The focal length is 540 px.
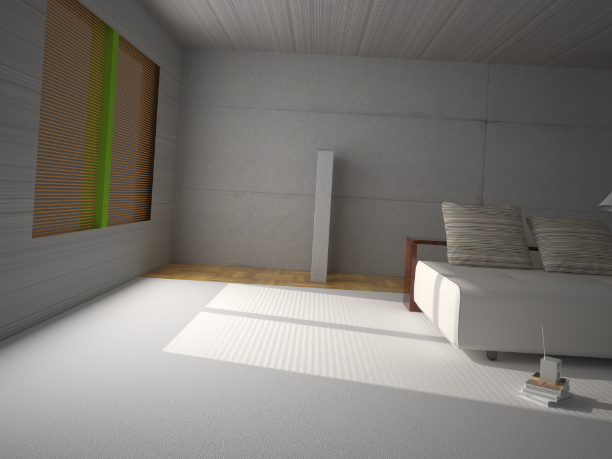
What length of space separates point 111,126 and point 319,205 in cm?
272

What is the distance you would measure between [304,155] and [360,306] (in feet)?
9.61

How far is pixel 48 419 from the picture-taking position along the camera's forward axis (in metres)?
2.56

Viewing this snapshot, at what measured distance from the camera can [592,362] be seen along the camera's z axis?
400 centimetres

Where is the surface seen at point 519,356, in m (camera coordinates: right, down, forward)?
(1.58, 0.94, 4.06)

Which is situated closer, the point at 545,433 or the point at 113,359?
the point at 545,433

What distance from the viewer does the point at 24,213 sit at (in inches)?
150

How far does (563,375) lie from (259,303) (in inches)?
109

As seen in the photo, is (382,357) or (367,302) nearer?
(382,357)

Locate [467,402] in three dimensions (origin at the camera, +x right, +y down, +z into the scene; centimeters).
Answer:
(91, 96, 308)

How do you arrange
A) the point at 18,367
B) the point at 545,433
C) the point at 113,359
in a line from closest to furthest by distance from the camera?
1. the point at 545,433
2. the point at 18,367
3. the point at 113,359

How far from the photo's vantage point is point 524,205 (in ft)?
25.3

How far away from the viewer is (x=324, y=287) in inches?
257

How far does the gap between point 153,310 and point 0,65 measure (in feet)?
7.79

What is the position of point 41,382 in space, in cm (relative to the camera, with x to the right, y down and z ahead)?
(-144, 83, 300)

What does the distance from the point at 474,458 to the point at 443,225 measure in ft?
18.2

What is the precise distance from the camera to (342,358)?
3749mm

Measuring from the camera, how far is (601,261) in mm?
4933

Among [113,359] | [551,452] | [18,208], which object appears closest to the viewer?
[551,452]

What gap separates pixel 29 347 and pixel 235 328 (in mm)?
1470

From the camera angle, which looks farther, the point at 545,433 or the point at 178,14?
the point at 178,14

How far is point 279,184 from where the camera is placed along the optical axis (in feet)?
25.4

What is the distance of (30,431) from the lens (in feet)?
7.99
